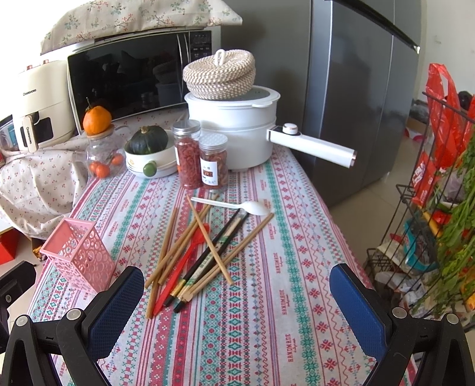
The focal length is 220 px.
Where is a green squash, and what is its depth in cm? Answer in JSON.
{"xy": [150, 139], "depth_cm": 49.1}
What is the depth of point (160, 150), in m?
0.515
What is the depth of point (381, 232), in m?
0.808
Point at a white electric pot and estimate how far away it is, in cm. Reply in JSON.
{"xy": [245, 118], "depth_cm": 45.2}
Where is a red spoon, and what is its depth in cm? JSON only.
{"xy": [196, 239], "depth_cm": 37.6}
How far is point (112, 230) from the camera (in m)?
0.384
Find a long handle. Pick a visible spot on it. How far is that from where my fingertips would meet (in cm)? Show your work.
Where the fingertips would meet: at (240, 260), depth ≈ 12.9 cm
Long handle: at (213, 202), depth ≈ 45.0 cm
Ahead = object depth − fingertip depth = 45.0 − 12.9 = 32.1 cm
Right of the fingertips ≈ -5.2 cm
Down from the fingertips ≈ -3.0 cm
Straight-line distance = √(ahead² + right² + down²) = √(32.1² + (-5.2)² + (-3.0)²) = 32.7 cm
